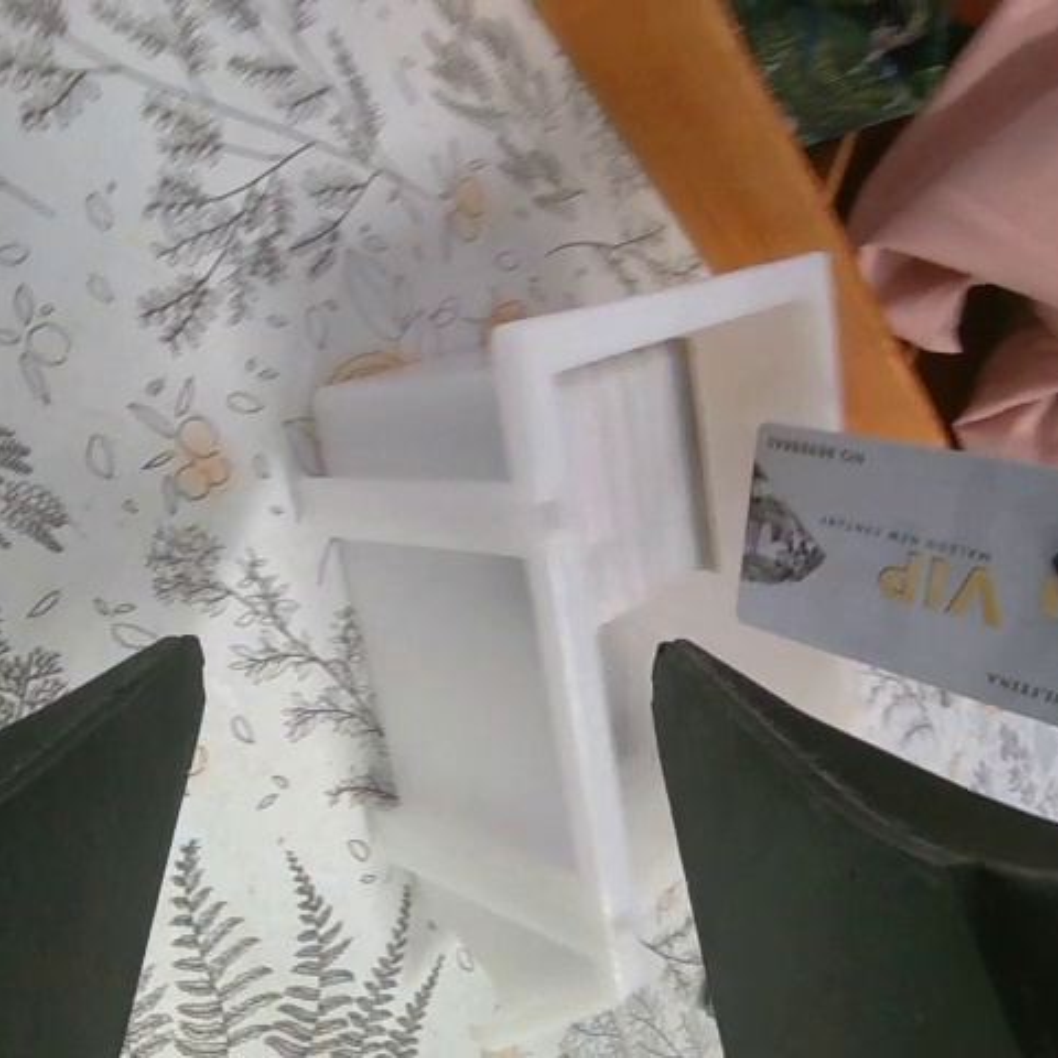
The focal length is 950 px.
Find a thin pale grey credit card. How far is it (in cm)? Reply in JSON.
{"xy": [909, 538], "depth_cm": 21.3}
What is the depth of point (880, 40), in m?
0.27
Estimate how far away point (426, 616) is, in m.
0.22
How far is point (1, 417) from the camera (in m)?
0.18
